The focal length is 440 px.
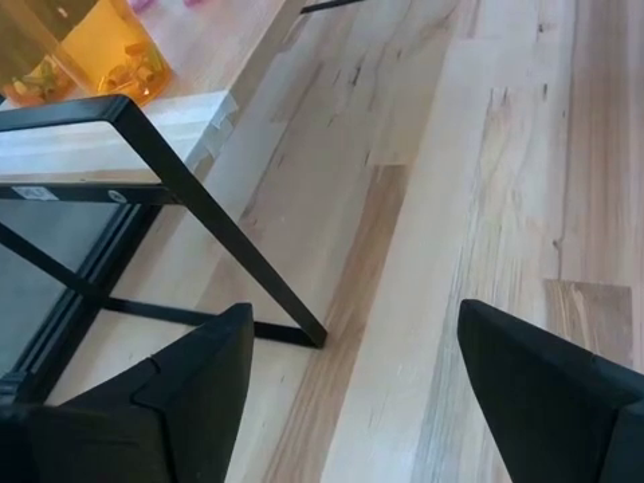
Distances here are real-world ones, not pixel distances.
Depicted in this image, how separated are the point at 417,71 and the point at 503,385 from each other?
1.133 ft

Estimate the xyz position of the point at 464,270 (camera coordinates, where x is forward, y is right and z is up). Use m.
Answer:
(0.257, 0.084, -0.017)

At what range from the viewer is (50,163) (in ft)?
0.645

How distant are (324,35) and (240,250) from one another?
37.0cm

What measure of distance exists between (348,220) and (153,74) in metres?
0.161

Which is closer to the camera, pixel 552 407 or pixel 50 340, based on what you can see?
pixel 552 407

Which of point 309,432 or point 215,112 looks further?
point 309,432

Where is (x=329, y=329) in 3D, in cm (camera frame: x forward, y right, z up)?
(26.6, 0.4, -5.4)

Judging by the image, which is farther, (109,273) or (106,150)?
(109,273)

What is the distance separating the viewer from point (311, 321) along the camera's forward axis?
24.7cm

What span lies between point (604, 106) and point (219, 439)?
12.54 inches

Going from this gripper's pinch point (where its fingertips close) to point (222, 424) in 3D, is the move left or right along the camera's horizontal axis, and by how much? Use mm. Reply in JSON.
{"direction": "left", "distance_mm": 27}

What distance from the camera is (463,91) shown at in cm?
34.4

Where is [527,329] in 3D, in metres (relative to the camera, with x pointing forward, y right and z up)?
(0.087, 0.041, -0.018)

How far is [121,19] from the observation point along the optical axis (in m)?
0.179

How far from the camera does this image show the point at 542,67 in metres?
0.329

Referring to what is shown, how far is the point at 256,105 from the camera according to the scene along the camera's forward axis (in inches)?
17.37

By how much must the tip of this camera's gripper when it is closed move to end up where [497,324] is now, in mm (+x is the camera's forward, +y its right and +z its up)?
(-20, 27, 3)

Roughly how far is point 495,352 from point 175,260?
30.6 cm

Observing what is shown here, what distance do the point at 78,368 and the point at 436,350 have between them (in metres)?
0.263

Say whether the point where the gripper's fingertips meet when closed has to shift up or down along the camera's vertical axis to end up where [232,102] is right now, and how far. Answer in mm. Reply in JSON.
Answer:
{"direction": "up", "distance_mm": 77}

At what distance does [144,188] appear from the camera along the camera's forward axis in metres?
0.161

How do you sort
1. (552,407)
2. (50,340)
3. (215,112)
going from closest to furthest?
(552,407)
(215,112)
(50,340)

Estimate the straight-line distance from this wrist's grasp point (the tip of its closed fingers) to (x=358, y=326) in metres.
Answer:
0.154

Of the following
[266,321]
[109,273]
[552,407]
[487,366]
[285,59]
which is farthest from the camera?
[285,59]

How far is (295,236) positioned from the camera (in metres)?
0.319

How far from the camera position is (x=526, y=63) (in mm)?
336
